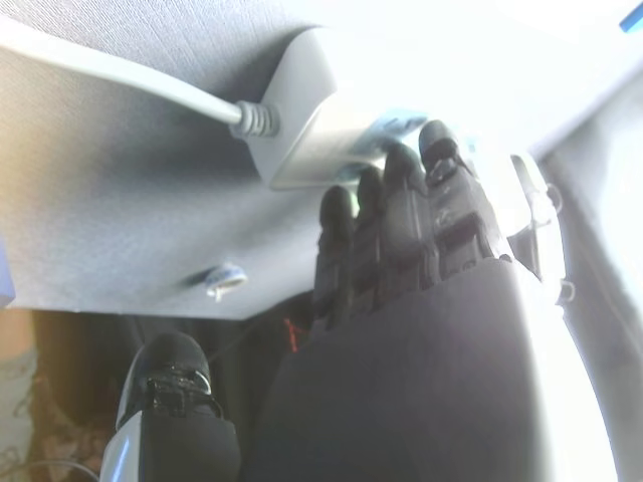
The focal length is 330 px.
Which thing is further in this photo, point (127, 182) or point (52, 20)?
point (127, 182)

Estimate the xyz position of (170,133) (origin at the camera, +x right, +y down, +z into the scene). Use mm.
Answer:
(-76, -54, 144)

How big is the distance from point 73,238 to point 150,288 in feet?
0.448

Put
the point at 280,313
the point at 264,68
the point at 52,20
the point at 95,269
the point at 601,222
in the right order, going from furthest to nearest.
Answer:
the point at 280,313 → the point at 601,222 → the point at 95,269 → the point at 264,68 → the point at 52,20

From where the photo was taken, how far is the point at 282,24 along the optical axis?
12.1 centimetres

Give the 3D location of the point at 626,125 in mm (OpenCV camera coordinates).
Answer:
(394, -184, 453)

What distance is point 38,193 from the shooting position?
140 millimetres

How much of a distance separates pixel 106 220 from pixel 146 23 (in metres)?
0.120

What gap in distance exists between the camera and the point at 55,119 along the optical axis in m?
0.113

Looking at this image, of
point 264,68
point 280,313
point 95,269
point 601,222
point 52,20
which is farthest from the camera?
point 280,313

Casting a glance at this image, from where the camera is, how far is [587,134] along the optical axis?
49.9 cm

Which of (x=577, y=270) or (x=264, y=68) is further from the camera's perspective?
(x=577, y=270)

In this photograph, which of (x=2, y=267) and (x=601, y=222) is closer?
(x=2, y=267)

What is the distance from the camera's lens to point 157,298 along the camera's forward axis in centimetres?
34.4

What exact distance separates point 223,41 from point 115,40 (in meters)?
0.034

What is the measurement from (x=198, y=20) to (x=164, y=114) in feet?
0.140

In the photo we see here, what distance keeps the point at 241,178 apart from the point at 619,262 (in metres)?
0.625

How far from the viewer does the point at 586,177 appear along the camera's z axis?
0.534 m

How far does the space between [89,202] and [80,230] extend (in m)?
0.029

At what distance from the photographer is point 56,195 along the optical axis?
0.481 feet

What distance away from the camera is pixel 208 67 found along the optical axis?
12.3cm

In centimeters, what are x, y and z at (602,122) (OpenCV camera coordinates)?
(37.5, -19.6, 47.4)

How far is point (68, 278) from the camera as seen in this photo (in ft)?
0.723
